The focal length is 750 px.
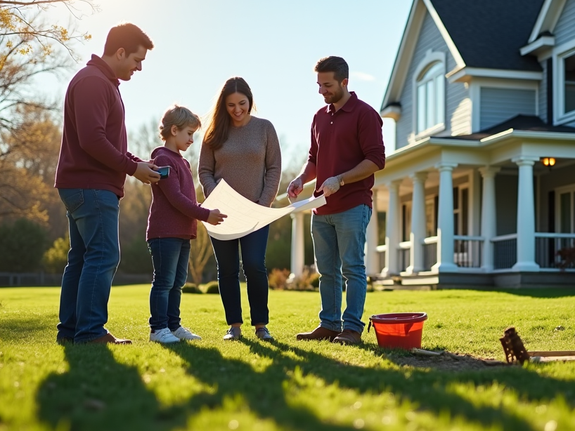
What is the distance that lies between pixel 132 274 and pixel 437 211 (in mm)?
24025

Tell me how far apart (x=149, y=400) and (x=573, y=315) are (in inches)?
264

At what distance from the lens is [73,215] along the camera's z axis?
558cm

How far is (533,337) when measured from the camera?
23.6ft

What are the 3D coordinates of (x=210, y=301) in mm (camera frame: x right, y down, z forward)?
(-1607, 1800, 15786)

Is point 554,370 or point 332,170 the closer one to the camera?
point 554,370

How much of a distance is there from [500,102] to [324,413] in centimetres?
1826

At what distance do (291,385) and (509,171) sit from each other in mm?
17282

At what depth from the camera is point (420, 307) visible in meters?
11.8

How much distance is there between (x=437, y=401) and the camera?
311 centimetres

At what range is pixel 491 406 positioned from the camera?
300 centimetres

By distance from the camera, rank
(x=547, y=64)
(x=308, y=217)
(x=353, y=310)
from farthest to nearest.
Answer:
(x=308, y=217)
(x=547, y=64)
(x=353, y=310)

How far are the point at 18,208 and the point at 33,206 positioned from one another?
68cm

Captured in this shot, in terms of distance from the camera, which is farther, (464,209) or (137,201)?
(137,201)

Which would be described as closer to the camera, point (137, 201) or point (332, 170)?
point (332, 170)

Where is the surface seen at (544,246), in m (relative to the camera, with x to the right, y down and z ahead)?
(6.46, 0.77, 18.81)

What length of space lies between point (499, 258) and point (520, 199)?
7.40ft

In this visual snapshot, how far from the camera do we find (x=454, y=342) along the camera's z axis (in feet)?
21.5

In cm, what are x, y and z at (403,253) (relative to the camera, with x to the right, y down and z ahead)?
(357, 115, 2305)

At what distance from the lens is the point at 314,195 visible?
21.3 ft

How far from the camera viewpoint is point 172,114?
248 inches

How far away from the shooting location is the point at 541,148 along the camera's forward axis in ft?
55.3

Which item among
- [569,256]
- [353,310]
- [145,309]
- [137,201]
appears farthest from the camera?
[137,201]
